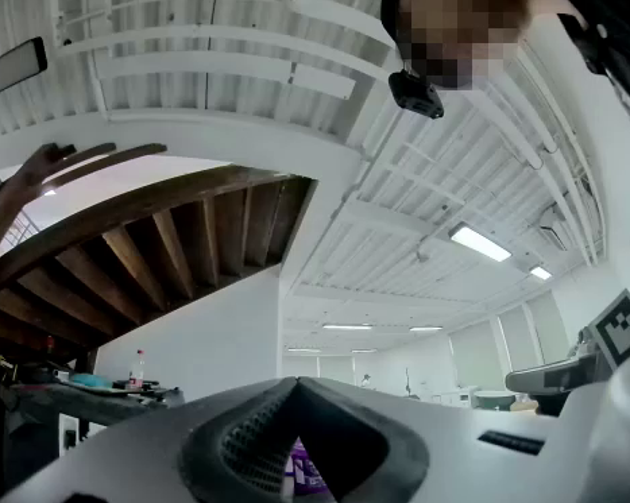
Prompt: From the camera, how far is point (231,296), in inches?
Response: 75.7 in.

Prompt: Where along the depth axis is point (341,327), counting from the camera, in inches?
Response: 164.3 in.

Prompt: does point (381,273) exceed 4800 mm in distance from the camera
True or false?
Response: False.

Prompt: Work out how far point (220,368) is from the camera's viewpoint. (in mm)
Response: 1527 mm.

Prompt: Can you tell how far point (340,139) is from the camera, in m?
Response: 1.199 m.

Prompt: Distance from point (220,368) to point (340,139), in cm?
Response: 203.5 cm.

